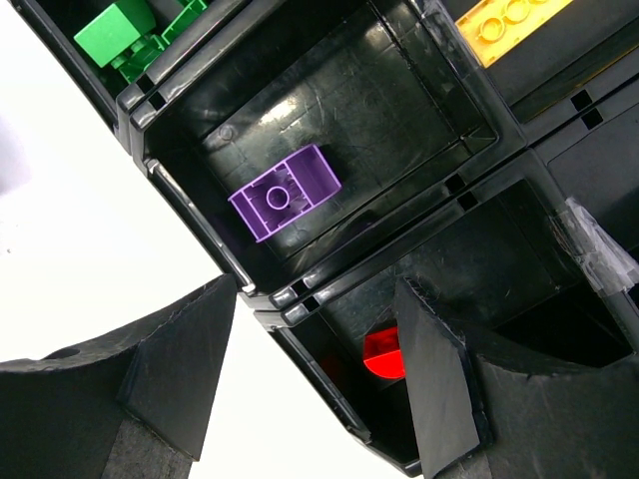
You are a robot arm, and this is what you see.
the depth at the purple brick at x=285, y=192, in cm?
22.2 cm
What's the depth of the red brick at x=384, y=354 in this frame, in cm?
24.9 cm
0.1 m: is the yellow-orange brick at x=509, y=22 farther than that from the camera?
yes
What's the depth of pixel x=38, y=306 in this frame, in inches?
11.9 in
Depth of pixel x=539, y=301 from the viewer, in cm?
26.1 cm
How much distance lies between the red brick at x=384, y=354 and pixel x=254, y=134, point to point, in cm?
16.6 cm
